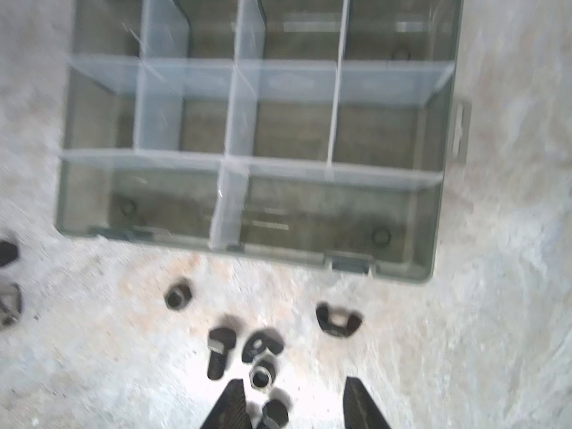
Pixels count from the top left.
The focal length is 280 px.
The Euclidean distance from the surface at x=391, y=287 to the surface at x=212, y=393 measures 7.4 inches.
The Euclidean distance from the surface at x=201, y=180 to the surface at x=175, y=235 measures 2.2 inches.
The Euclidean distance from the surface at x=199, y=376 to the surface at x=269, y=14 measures 12.4 inches.
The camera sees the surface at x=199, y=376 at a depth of 10.0 inches.
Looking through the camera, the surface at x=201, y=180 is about 10.5 inches away.
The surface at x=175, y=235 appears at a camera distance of 10.5 inches.
